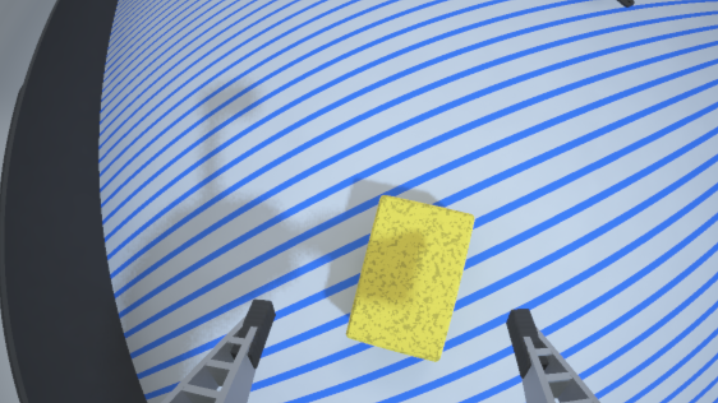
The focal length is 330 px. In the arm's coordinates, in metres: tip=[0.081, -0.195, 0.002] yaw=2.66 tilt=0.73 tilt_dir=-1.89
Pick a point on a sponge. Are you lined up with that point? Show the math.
Sponge: at (410, 277)
Going straight down, the gripper lands at: (407, 303)
Offset right in the image ≈ 0.001 m
Offset up in the image ≈ 0.015 m
Image right, in the arm's axes = (cos(yaw), sin(yaw)) = (cos(2.66), sin(2.66)) = (-0.886, 0.463)
Image up, in the arm's axes = (-sin(yaw), cos(yaw)) = (-0.463, -0.886)
Move = offset right * image right + offset up * image up = 0.001 * (-0.886, 0.463) + 0.015 * (-0.463, -0.886) = (-0.008, -0.013) m
Target = tip + move = (0.081, -0.195) + (-0.008, -0.013) = (0.073, -0.208) m
Distance to move = sqrt((-0.008)^2 + (-0.013)^2) = 0.015 m
Lined up (within 0.02 m)? 0.015 < 0.02, so yes
